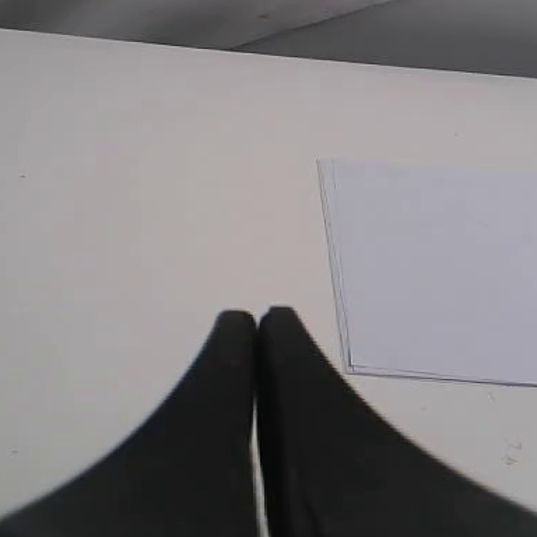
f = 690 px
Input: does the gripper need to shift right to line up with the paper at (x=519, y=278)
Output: Yep.
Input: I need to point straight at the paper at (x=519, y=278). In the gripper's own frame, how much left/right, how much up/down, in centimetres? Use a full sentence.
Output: The sideways and vertical offset from the gripper's axis to the paper at (x=519, y=278) is 16.2 cm right and 11.9 cm down.
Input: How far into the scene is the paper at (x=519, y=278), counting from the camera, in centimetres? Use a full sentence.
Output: The z-distance from the camera to the paper at (x=519, y=278) is 42.2 cm.
